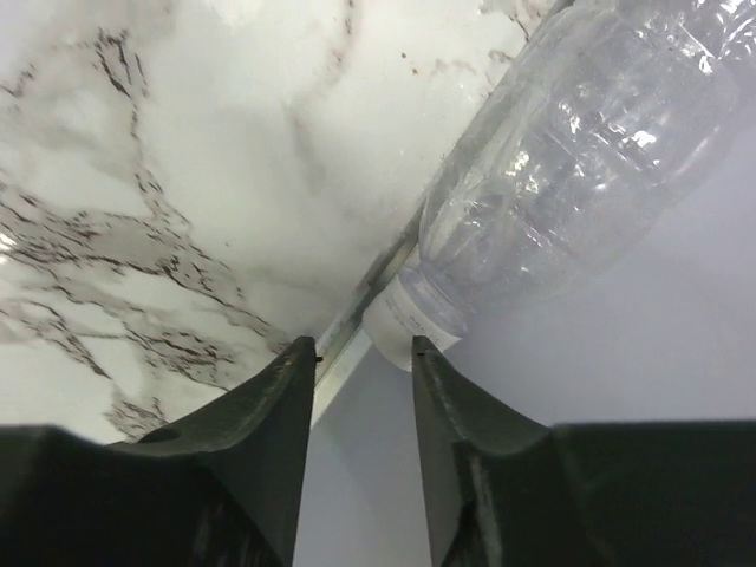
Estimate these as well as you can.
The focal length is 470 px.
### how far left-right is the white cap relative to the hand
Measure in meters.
Right by 0.010m.

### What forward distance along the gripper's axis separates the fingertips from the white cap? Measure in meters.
About 0.006m.

